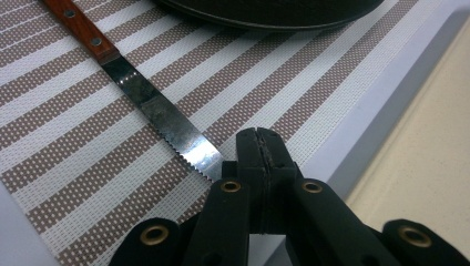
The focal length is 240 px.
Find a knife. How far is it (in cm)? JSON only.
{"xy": [150, 104], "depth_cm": 12.3}
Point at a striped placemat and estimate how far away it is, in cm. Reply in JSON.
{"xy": [67, 137], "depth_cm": 11.5}
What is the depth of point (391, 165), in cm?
12.3
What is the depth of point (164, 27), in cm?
15.4
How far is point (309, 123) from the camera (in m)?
0.132
